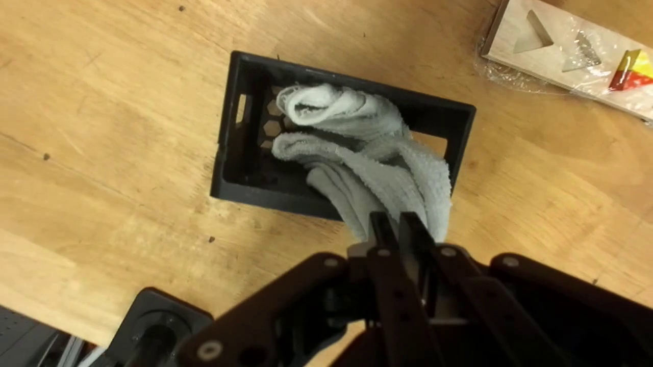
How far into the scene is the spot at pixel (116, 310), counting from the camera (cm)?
approx. 35.4 cm
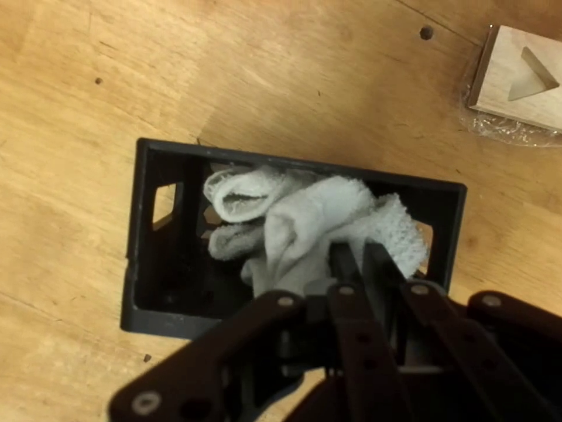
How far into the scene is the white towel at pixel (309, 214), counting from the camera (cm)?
approx. 17.2 cm
